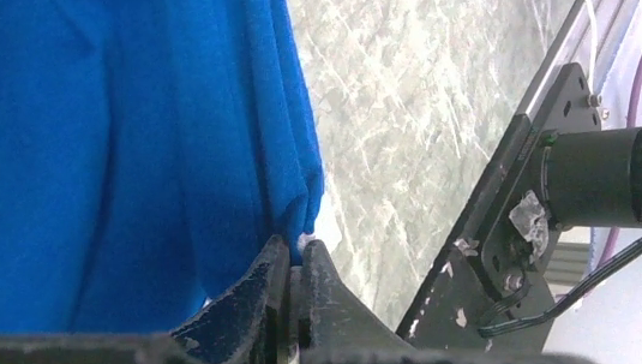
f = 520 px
The distance between the camera and pixel (25, 71) comes out to 5.9 in.
A string stretched from pixel (331, 338) to pixel (400, 312) would measure 7.5 in.
When pixel (228, 39) and pixel (456, 114) are compared by camera distance, the farther is pixel (456, 114).
The z-distance from the camera to pixel (538, 156) is 13.2 in.
Judging by eye, pixel (273, 274) is 4.3 in from the camera.
Looking through the camera, pixel (400, 312) is about 10.2 in away.
Pixel (331, 338) appears at a camera distance of 3.1 in.
